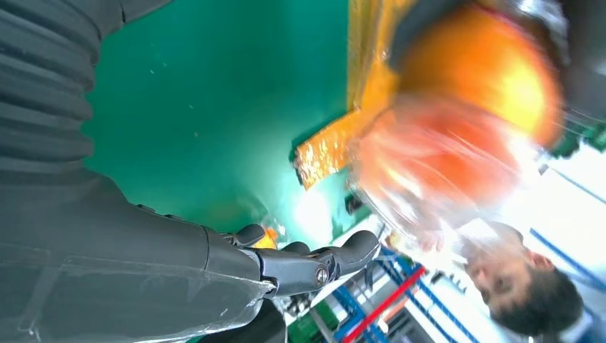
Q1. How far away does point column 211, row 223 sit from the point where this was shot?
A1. I'd estimate 0.441 metres.

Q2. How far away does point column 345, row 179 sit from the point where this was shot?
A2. I'd estimate 0.605 metres.

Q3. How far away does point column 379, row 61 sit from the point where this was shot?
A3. I'd estimate 0.406 metres.

